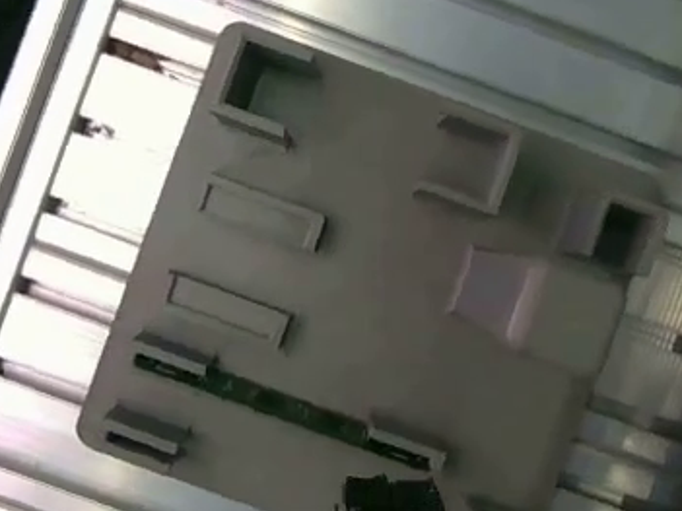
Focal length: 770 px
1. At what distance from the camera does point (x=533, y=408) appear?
Roughly 359 millimeters.
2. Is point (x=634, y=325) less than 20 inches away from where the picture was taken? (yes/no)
yes
